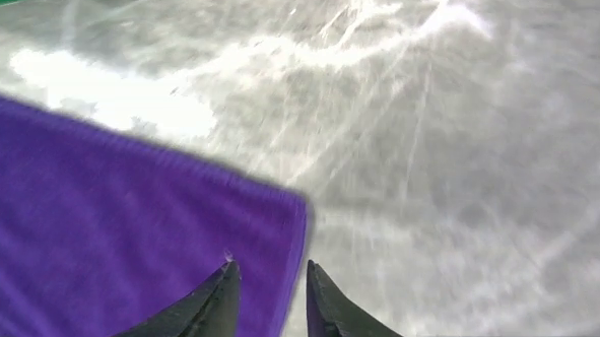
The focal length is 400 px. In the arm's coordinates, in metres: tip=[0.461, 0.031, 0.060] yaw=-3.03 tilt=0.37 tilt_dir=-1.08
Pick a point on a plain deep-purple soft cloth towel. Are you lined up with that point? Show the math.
Plain deep-purple soft cloth towel: pixel (86, 226)
Where the gripper would land: (288, 214)
Error right in the picture ≈ -0.107 m
Error up in the picture ≈ -0.015 m
Picture right, in the arm's axes = (cos(yaw), sin(yaw)) = (cos(-3.03), sin(-3.03)) = (-0.994, -0.111)
Picture up, in the arm's axes = (-sin(yaw), cos(yaw)) = (0.111, -0.994)
Move = error right × picture right + error up × picture up = -0.107 × (-0.994, -0.111) + (-0.015) × (0.111, -0.994) = (0.105, 0.027) m
Target = tip + move = (0.461, 0.031) + (0.105, 0.027) = (0.566, 0.058) m
Length of the move = √(0.105² + 0.027²) = 0.108 m
Lined up (within 0.02 m)? 0.108 ≥ 0.02, so no
